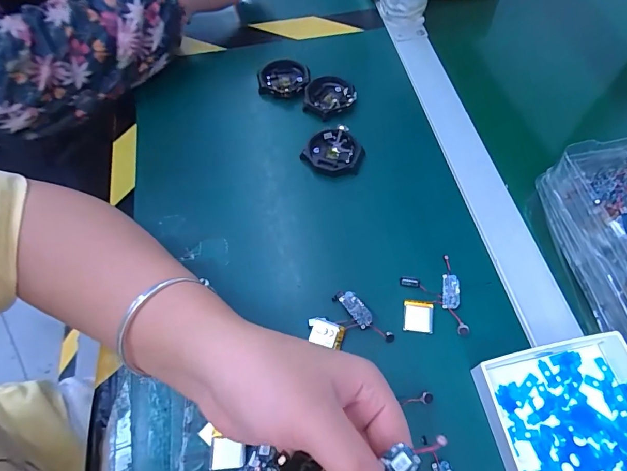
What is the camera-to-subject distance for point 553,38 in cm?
84.6

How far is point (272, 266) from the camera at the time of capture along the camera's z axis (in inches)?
12.54

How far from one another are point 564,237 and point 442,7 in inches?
13.92

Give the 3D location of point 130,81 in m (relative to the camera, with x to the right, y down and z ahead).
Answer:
(-0.183, -0.155, 0.412)

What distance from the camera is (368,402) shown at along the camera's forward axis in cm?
19.8

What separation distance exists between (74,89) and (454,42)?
48.7 cm

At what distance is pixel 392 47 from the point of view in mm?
461

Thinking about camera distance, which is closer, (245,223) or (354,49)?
(245,223)

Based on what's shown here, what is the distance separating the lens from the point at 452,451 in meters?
0.245

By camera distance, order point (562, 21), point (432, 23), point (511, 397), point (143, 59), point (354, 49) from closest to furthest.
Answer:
1. point (511, 397)
2. point (143, 59)
3. point (354, 49)
4. point (432, 23)
5. point (562, 21)

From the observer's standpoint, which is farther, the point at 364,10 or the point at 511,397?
the point at 364,10

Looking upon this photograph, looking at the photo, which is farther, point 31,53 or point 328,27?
point 328,27

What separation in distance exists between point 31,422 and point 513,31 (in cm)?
108.2

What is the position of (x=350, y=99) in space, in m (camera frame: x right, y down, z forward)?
(0.038, -0.136, 0.393)

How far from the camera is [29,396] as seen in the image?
16.73 inches

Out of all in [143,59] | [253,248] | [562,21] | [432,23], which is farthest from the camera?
[562,21]

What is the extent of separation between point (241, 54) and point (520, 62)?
0.747 meters

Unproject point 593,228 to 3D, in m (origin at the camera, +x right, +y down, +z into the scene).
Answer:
(0.211, -0.005, 0.283)

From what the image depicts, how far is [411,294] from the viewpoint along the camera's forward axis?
0.297m

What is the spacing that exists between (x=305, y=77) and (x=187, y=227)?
0.656ft

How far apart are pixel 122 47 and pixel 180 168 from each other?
12.1cm

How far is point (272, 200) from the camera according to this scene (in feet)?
1.139

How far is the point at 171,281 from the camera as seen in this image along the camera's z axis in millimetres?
234
